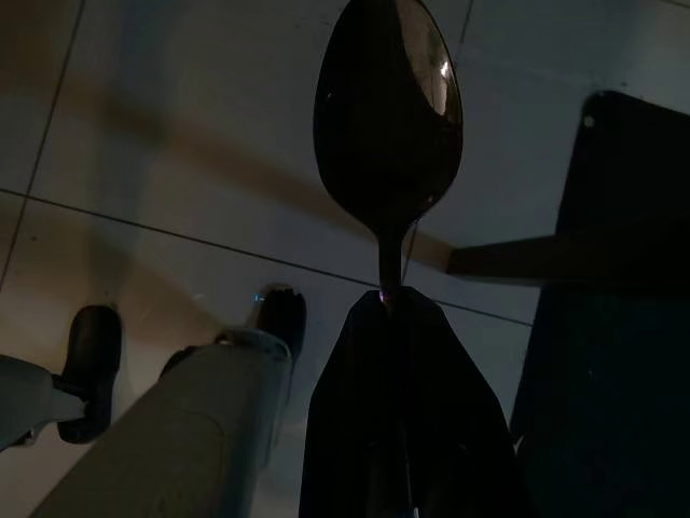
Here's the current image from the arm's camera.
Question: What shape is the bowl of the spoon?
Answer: Oval

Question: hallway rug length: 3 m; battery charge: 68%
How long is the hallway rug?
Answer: The hallway rug is 3 m long.

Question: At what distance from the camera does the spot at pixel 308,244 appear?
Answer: The spot at pixel 308,244 sits about 25.9 in away.

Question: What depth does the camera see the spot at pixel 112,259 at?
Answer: That's 25.1 in.

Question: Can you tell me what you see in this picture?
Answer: A dim view looking down at a tiled floor, with a shiny spoon held in a dark gripper, dark shoes at the lower left and a dark object on the right.

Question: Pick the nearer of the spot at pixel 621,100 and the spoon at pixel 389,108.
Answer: The spoon at pixel 389,108 sits closer.

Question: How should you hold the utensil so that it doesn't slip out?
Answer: Grip the handle firmly

